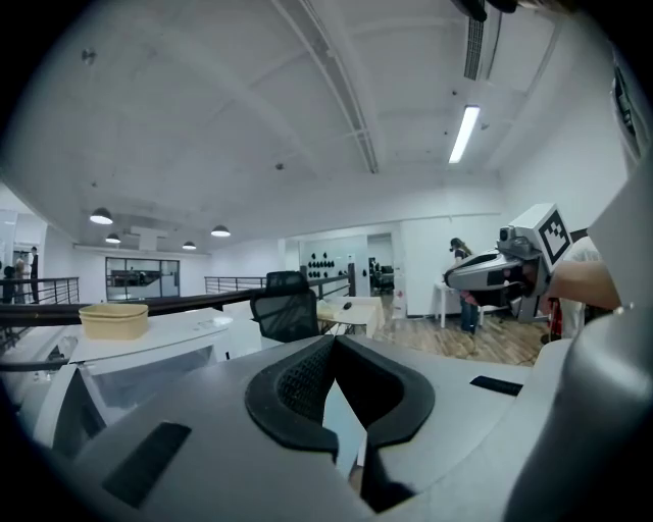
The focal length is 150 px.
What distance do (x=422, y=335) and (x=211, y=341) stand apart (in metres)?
2.825

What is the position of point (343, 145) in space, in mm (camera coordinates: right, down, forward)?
(226, -2262, 2627)

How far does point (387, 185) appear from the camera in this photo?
10.647 feet

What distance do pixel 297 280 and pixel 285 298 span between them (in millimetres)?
171

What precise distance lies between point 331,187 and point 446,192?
107.17 inches

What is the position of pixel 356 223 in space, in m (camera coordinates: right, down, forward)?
(0.574, -0.832, 3.485)

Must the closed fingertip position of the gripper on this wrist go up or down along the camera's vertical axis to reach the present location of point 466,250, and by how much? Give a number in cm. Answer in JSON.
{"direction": "up", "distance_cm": 20.6}

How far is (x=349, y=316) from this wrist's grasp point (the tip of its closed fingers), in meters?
1.329

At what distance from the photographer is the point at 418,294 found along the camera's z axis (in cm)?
303.0

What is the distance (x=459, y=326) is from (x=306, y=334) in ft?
9.181

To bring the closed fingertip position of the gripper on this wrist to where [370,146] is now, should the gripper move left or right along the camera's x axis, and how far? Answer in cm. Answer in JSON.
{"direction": "right", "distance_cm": 72.6}

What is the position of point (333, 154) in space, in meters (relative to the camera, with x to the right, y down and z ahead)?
(0.027, -2.232, 2.890)

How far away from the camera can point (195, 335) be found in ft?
0.862

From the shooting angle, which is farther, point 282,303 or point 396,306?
point 396,306

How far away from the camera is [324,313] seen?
1350 millimetres

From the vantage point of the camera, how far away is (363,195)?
343.4 cm

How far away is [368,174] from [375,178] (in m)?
0.213

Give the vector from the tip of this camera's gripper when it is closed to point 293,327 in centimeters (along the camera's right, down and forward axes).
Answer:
(-28.8, 44.5, 94.2)

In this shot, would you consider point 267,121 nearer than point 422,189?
Yes

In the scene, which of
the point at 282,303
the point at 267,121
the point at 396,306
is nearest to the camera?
the point at 282,303

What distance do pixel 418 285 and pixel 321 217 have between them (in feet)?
9.117

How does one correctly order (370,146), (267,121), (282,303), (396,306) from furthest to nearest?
(396,306)
(370,146)
(267,121)
(282,303)

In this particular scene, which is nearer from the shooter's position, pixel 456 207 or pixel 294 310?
pixel 294 310

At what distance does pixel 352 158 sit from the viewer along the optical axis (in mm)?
3023

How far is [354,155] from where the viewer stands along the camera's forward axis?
2.920 meters

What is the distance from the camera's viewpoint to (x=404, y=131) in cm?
212.9

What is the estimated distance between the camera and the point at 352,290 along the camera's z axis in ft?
11.445
